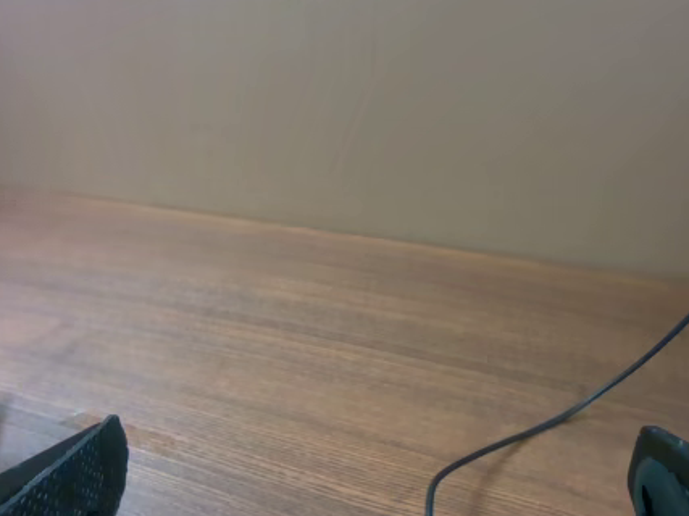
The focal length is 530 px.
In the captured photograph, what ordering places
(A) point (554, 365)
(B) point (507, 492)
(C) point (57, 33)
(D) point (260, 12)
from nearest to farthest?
(B) point (507, 492), (A) point (554, 365), (D) point (260, 12), (C) point (57, 33)

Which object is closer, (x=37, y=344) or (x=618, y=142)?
(x=37, y=344)

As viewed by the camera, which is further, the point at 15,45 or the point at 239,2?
the point at 15,45

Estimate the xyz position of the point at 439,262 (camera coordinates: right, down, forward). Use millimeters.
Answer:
(109, 5, 590)

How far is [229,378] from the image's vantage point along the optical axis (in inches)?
16.03

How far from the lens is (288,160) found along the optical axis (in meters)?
0.66

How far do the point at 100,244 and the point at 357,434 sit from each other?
0.44 m

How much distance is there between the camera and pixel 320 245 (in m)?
0.63

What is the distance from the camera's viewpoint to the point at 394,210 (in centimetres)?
64.0

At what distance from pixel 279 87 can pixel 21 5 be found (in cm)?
37.0

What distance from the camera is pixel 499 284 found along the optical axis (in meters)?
0.54

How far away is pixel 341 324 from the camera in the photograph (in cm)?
47.5

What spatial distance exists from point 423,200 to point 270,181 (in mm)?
202

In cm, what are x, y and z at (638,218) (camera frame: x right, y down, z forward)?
(31.8, -4.3, 54.4)

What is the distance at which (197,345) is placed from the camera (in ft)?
1.46

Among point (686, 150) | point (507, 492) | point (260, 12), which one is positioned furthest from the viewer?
point (260, 12)

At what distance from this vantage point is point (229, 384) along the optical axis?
0.40 metres

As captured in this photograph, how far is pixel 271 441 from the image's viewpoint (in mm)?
347

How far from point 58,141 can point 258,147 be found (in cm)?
32.4

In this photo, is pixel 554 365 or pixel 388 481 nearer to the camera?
pixel 388 481

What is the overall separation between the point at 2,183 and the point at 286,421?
2.409ft

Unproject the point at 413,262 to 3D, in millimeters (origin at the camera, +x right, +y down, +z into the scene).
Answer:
(79, 5, 590)

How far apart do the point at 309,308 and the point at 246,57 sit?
321 mm
